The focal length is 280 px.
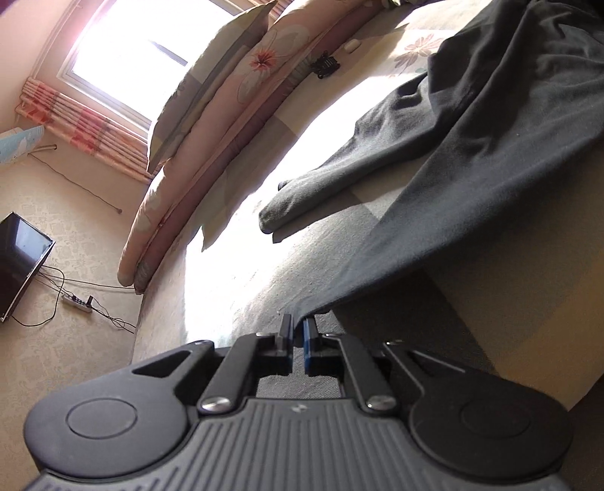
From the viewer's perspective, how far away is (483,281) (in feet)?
0.513

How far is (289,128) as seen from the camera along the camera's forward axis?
603mm

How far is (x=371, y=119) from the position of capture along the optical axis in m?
0.318

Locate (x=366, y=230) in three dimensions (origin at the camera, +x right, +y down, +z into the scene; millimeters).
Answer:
(64, -24, 263)

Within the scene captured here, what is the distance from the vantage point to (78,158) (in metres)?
1.942

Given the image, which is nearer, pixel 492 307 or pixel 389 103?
pixel 492 307

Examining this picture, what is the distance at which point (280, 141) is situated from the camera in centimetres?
60.1

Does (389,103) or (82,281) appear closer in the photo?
(389,103)

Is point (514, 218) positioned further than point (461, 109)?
No

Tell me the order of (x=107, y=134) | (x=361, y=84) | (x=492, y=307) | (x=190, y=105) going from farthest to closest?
(x=107, y=134) > (x=190, y=105) > (x=361, y=84) > (x=492, y=307)

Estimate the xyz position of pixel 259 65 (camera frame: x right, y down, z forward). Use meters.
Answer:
(-0.117, -0.560, 0.688)

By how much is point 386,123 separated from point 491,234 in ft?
0.653

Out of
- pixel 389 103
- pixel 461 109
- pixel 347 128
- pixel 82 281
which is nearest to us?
pixel 461 109

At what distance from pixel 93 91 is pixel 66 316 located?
211.2 centimetres

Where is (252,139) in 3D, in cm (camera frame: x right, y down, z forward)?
(-14.7, -36.6, 83.0)

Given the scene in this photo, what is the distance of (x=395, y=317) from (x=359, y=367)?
12.7 centimetres

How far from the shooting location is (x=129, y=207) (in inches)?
88.61

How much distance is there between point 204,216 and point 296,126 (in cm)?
38.2

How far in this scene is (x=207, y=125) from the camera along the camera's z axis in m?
0.792

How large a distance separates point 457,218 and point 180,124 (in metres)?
0.914

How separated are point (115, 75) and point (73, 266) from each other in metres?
1.838

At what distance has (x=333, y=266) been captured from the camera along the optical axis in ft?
0.909

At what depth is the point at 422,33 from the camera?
1.226ft
